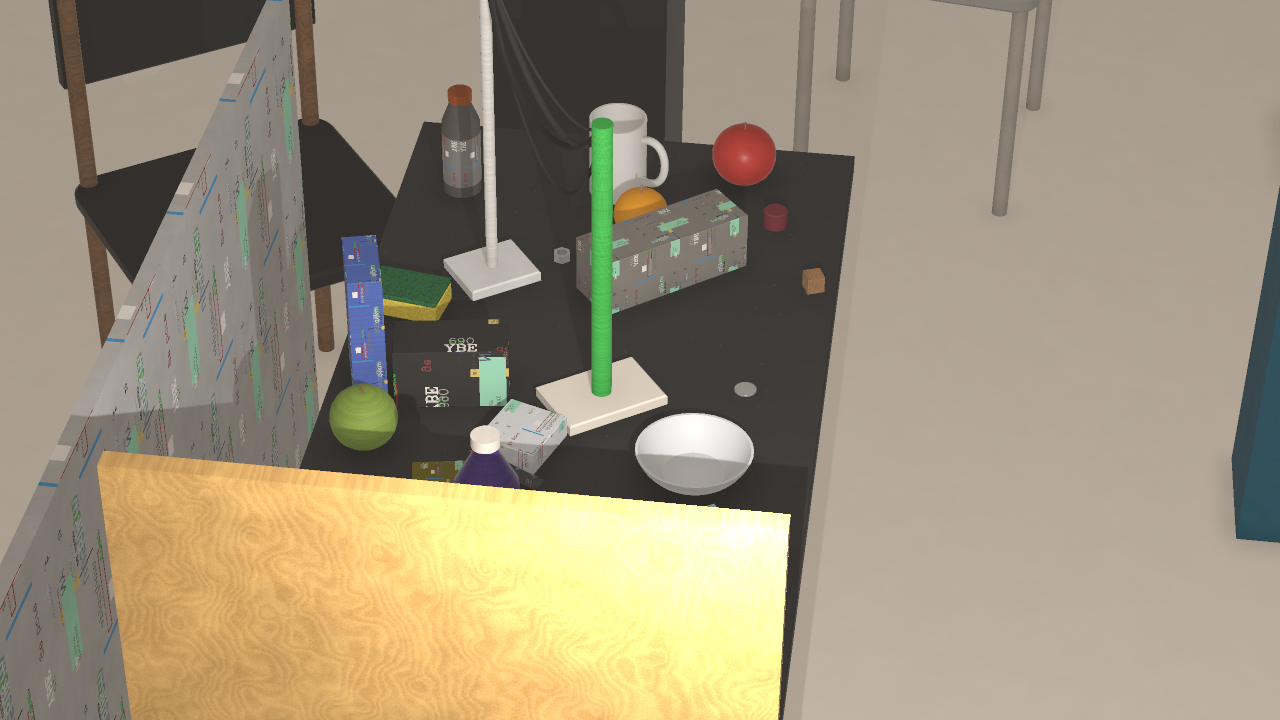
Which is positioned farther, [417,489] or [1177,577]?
[1177,577]

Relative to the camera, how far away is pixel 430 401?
3.206 m

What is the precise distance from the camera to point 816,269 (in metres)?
3.399

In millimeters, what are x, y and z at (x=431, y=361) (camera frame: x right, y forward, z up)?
(-234, 3172, -2)

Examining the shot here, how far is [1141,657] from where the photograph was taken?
4276 millimetres

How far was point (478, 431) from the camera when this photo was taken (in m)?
2.852

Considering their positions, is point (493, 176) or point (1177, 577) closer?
point (493, 176)

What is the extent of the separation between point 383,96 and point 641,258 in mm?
2282

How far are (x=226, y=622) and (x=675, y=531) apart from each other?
1.382 ft

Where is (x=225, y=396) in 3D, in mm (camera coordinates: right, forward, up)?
(-509, 3472, -45)

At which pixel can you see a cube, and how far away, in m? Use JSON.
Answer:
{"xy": [813, 281], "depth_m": 3.385}

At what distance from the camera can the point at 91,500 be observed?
2.939 m

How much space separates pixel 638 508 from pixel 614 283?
101.2cm

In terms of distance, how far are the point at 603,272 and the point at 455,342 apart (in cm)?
20.0

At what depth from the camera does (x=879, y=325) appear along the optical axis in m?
4.943

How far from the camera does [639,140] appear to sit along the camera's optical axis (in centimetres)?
350.0

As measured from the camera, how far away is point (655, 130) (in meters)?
4.802

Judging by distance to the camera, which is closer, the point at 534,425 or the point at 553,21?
the point at 534,425
